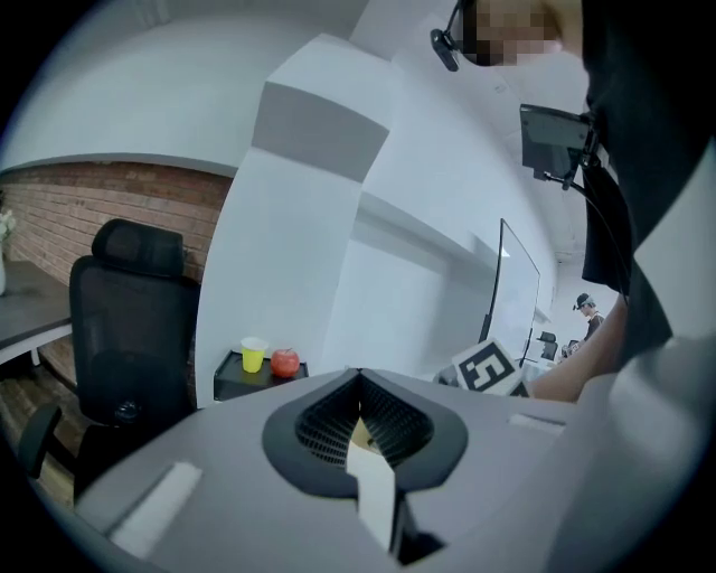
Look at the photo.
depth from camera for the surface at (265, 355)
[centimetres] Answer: 46.4 cm
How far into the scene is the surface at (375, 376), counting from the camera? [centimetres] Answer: 9.4 cm
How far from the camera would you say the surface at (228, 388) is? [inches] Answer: 12.0 in
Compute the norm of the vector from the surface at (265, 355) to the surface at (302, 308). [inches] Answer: 7.5 in
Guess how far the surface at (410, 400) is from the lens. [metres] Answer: 0.067 m
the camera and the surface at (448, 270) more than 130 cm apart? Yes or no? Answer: no
